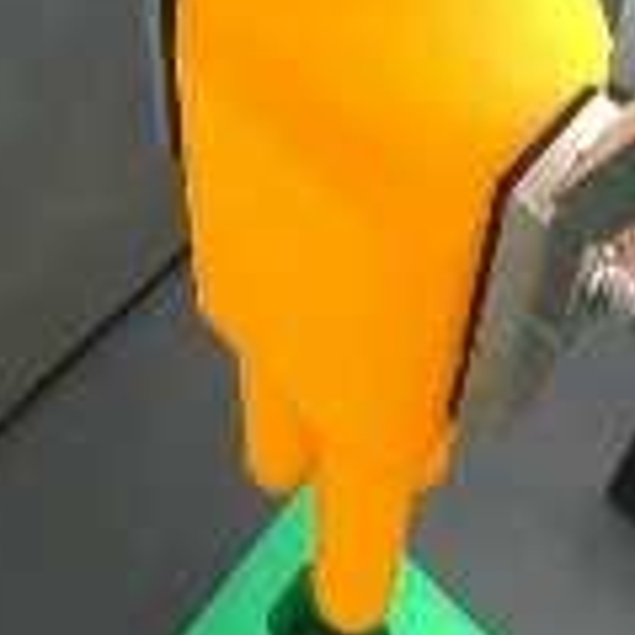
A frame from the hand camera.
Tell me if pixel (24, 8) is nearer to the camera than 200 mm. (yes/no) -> no
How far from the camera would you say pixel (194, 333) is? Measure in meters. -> 0.473 m
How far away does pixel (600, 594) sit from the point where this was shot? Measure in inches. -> 16.3 in
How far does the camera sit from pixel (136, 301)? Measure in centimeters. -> 48.2 cm
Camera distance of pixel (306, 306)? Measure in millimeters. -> 133 mm
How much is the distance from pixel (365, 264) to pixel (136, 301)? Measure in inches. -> 15.0 in
